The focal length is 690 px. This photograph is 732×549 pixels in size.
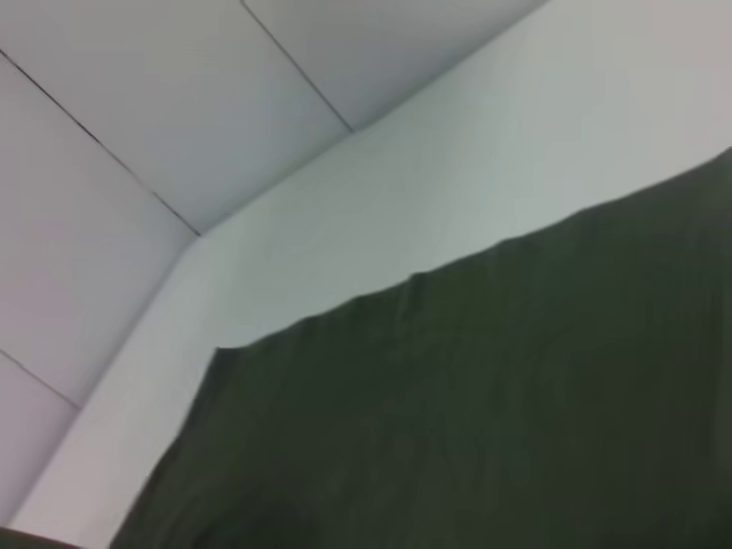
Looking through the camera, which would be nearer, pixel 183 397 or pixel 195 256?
pixel 183 397

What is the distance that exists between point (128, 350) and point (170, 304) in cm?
8.7

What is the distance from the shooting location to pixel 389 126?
91.2 cm

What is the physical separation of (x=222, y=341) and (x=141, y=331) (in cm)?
32.4

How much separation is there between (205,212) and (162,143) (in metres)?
0.140

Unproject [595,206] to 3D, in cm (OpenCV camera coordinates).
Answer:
(14.5, -4.5, 45.5)

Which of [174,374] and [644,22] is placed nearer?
[644,22]

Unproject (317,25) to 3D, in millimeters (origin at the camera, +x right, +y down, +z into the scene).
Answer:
(-72, -324, 902)

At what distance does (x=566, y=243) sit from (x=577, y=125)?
5.91 inches

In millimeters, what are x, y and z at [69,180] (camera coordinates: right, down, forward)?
(-475, -150, 1095)

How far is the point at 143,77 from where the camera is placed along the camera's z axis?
103.8 centimetres

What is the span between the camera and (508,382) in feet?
1.275

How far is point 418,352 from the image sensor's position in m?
0.474

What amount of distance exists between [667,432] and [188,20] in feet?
2.819

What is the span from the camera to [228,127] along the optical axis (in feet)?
3.478

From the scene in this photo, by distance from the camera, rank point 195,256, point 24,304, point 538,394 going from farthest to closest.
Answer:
point 195,256 → point 24,304 → point 538,394

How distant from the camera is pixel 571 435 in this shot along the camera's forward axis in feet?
1.083

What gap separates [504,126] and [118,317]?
2.276 ft

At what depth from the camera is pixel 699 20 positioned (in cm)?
53.8

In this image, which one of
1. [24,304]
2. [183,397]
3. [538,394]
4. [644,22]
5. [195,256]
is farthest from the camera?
[195,256]

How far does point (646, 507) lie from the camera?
277 mm

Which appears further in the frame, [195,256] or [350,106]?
[195,256]

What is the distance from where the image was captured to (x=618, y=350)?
0.349 m
